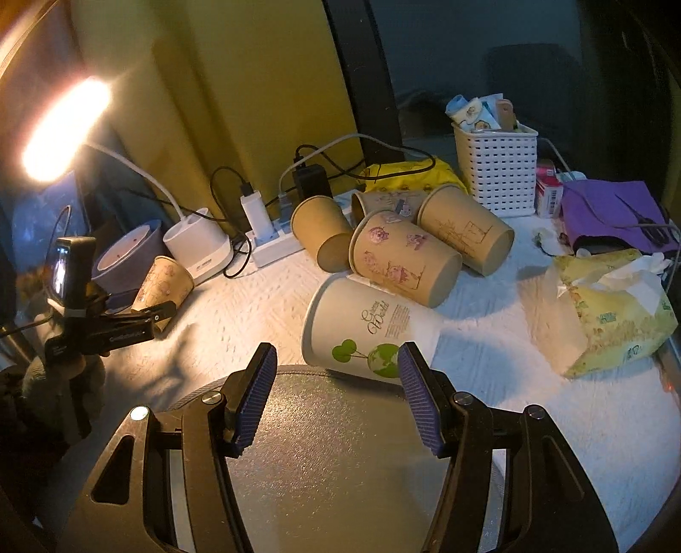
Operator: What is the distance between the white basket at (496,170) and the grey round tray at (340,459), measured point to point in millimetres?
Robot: Best guess: 326 mm.
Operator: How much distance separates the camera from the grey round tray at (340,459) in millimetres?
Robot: The depth is 139 mm.
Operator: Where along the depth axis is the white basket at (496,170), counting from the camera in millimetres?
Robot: The depth is 251 mm.
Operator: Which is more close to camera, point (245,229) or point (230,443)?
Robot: It looks like point (230,443) is nearer.
